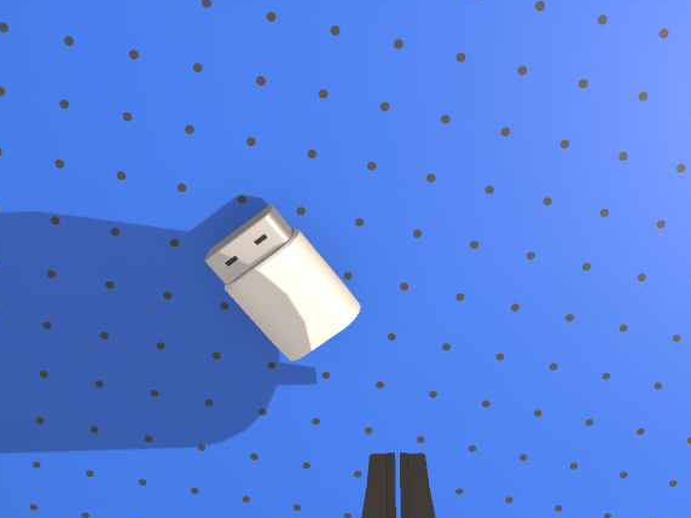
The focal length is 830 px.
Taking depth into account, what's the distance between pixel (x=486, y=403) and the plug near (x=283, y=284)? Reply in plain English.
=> 63 mm
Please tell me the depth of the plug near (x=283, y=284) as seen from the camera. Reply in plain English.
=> Its depth is about 184 mm.
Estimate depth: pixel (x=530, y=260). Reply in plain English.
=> I'd estimate 193 mm.
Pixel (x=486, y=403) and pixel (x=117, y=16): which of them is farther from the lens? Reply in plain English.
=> That would be pixel (x=486, y=403).
